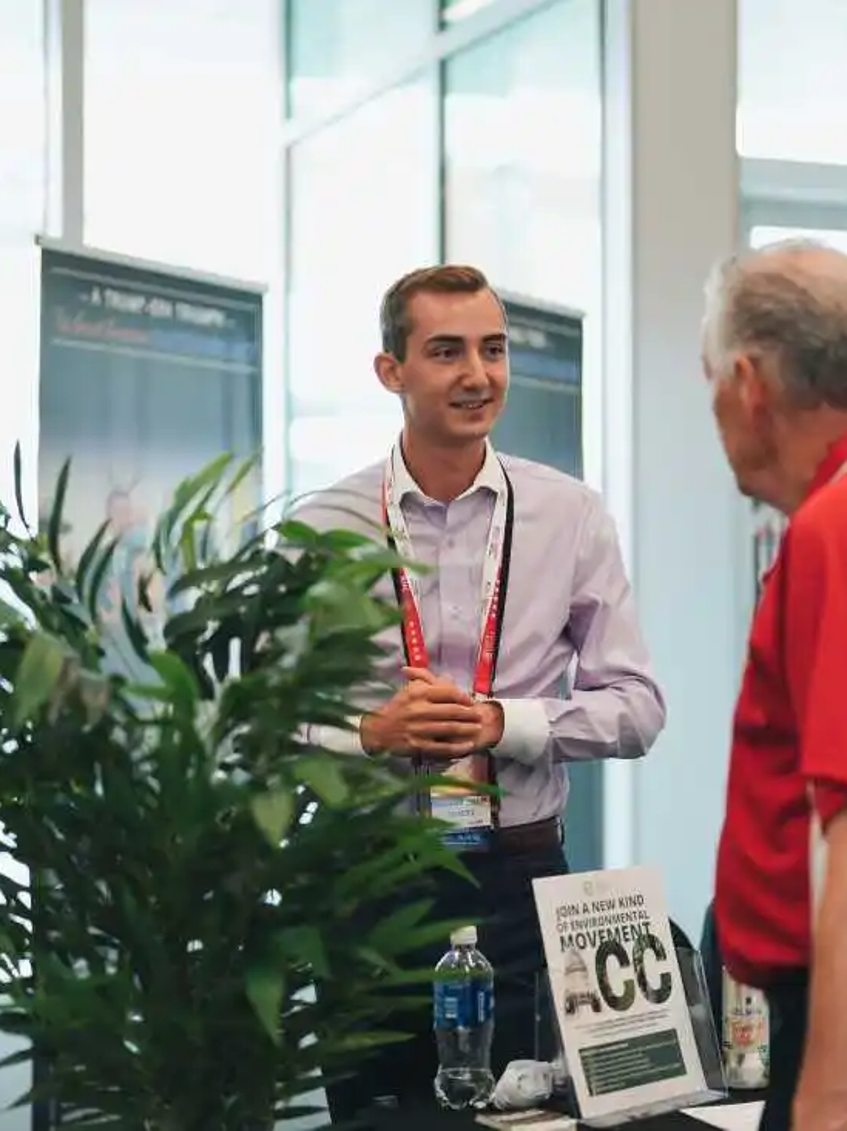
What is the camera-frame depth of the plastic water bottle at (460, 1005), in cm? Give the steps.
Edges: (464, 925), (466, 1108)
Physical size parallel to the image plane ≈ 22.9 cm
Apparent size = √((466 - 464)² + (1108 - 925)²) = 183 px
Focal length ≈ 1840 px
Depth = focal length · physical size / apparent size = 1840 · 22.9 / 183 = 230.3 cm
